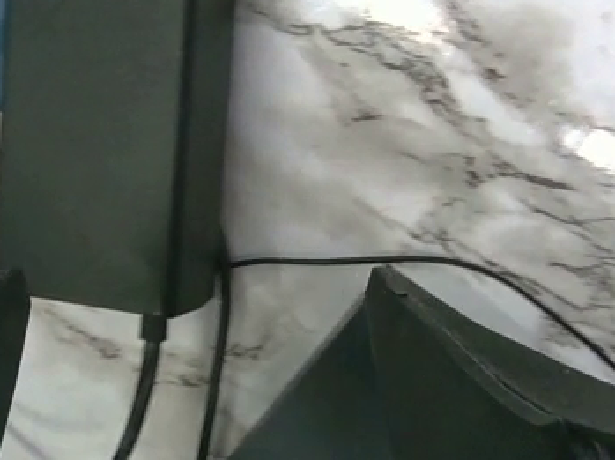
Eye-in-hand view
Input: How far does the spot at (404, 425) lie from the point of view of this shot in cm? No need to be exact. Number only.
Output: 13
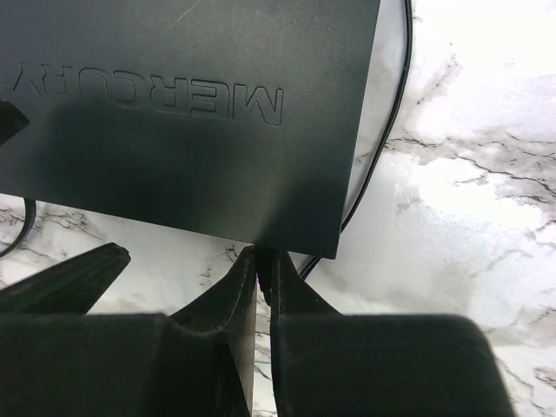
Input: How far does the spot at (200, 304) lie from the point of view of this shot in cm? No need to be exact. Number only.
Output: 9
